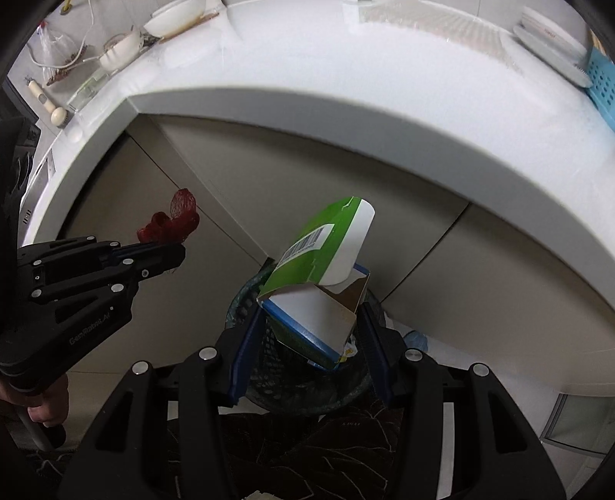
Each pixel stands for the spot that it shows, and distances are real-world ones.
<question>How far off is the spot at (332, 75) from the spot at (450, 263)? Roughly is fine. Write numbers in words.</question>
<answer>Two hundred fifteen millimetres.</answer>
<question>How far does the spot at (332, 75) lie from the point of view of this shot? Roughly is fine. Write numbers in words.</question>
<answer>One hundred fourteen millimetres.</answer>
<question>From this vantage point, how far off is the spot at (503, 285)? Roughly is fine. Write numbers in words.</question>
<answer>One hundred ninety-two millimetres.</answer>
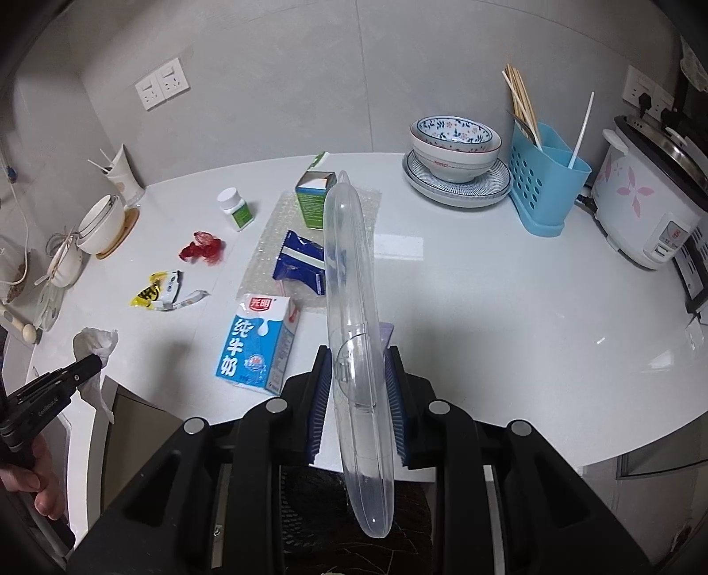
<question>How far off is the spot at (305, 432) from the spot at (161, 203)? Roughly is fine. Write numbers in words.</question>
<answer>Seven hundred forty-six millimetres.</answer>
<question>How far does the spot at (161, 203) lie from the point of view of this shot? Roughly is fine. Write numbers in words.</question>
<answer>Five hundred fifty millimetres.</answer>
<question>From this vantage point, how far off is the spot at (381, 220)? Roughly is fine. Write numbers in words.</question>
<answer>Four hundred three millimetres.</answer>
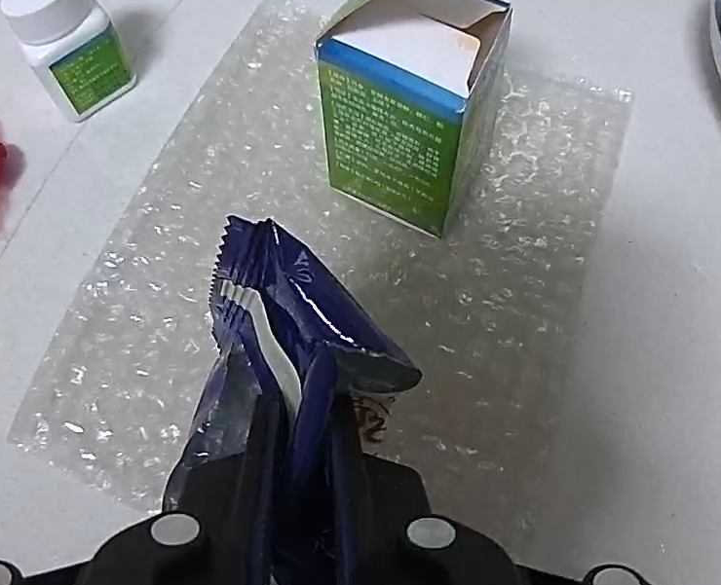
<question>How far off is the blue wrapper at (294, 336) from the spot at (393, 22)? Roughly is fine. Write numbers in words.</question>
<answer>Ninety-six millimetres.</answer>
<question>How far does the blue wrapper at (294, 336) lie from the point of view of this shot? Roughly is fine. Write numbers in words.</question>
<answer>One hundred three millimetres.</answer>
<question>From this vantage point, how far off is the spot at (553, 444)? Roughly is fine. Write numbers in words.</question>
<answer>One hundred ninety millimetres.</answer>
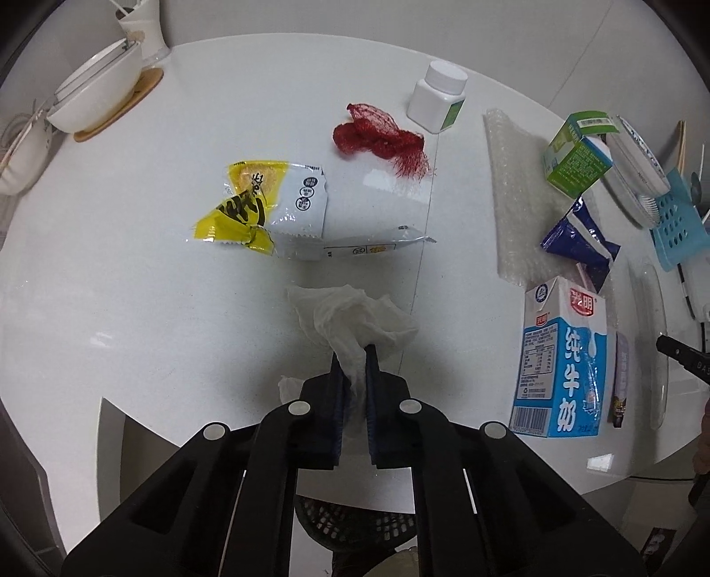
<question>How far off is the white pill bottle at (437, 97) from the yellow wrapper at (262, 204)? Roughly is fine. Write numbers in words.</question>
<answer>One hundred seventy-seven millimetres.</answer>
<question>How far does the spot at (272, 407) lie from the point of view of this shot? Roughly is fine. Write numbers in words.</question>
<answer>One hundred forty-six millimetres.</answer>
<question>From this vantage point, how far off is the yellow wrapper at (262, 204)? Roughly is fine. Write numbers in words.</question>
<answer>One hundred seventy millimetres.</answer>
